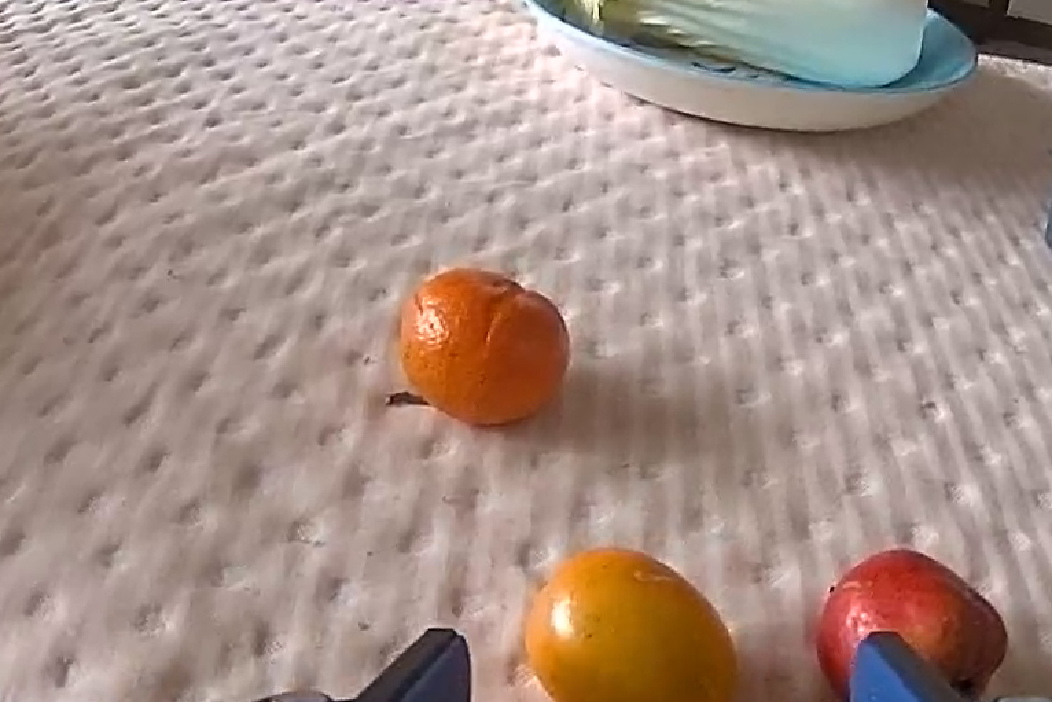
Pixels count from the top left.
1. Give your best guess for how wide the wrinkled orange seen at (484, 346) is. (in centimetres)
Roughly 4.2 cm.
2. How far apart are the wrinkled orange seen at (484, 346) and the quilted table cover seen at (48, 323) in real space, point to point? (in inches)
They're about 5.3 in apart.
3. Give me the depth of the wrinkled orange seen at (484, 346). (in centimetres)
The depth is 22.8 cm.
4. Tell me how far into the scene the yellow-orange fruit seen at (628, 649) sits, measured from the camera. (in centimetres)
Looks like 17.0 cm.
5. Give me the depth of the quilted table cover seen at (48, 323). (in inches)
The camera is 9.9 in from the quilted table cover seen at (48, 323).
